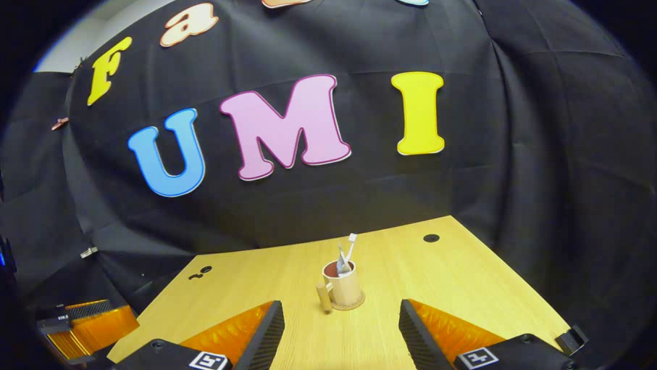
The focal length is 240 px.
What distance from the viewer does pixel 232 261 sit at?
0.819 meters

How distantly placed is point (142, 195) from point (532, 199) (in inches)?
57.46

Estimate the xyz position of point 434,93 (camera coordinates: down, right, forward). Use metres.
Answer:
(-0.342, 0.339, 0.649)

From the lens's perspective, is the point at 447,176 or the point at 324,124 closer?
the point at 324,124

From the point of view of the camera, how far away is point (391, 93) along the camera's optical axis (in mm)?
655

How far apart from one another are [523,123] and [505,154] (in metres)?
0.160

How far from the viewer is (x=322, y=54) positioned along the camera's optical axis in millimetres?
606

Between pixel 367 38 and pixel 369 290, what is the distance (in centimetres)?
82.4

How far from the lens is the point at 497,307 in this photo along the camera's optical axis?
0.329m

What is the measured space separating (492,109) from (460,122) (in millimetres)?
163

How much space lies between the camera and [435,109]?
2.197ft

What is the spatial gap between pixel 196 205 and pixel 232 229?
177mm

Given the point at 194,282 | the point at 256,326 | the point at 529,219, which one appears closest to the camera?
the point at 256,326

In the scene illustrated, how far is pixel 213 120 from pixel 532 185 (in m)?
1.089

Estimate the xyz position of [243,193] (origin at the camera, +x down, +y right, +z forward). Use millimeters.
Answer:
(29, -291, 764)

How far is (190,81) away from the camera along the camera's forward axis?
0.608m

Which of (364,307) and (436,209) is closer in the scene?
(364,307)

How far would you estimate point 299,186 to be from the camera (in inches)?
29.89

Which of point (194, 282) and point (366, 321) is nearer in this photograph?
point (366, 321)

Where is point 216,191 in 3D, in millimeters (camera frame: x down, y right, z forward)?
(18, -393, 755)

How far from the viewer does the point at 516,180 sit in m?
0.625

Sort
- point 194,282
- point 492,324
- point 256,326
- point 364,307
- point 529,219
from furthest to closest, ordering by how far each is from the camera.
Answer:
point 194,282, point 529,219, point 364,307, point 492,324, point 256,326

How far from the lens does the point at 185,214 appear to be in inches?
31.06
